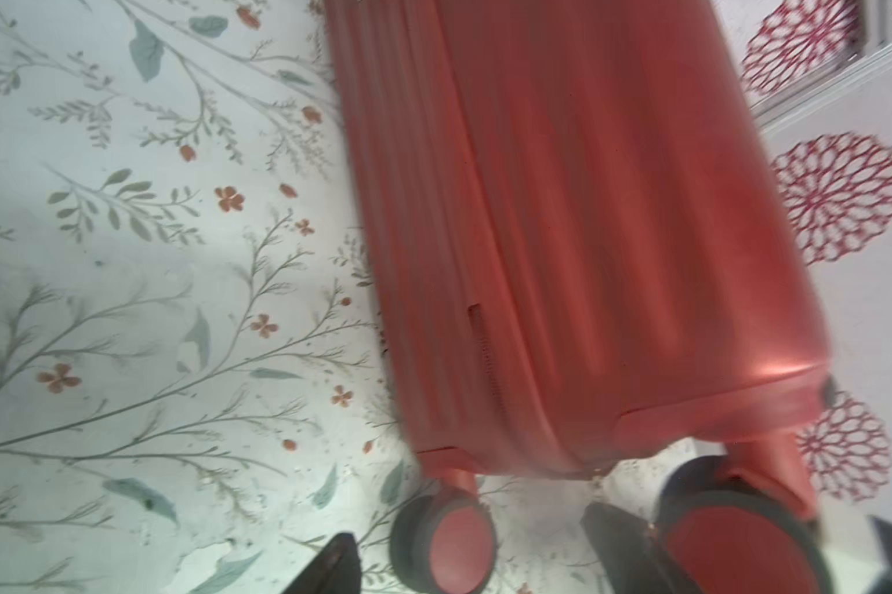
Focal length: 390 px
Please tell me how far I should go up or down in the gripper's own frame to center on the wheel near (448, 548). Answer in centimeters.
11.9 cm down
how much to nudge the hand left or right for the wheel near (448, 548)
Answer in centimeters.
3.1 cm to the left
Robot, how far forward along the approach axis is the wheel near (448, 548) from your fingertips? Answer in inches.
3.3 in
